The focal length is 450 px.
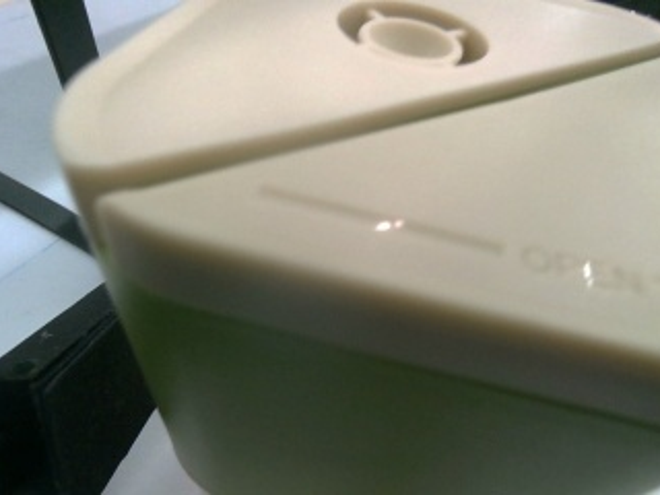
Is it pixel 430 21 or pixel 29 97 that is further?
pixel 29 97

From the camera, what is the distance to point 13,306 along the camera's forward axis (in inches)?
6.42

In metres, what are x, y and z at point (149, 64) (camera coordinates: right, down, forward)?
(-0.015, -0.015, 0.037)

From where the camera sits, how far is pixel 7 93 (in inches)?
9.76

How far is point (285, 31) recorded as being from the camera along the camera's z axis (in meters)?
0.045

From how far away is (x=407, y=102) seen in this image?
0.037 m

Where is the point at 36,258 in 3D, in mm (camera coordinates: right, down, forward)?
(-114, 4, 178)

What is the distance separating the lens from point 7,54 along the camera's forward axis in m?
0.274

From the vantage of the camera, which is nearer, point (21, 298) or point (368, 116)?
point (368, 116)

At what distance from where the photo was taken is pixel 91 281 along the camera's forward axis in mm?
173

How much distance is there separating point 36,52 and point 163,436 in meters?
0.259

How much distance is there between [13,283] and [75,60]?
0.098 m

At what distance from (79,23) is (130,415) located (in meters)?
0.092

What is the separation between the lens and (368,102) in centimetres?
3.7

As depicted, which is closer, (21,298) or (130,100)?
(130,100)

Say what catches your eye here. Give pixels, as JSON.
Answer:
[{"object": "box", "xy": [450, 310]}]

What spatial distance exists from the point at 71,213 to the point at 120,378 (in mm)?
143

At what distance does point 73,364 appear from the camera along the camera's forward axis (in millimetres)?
65
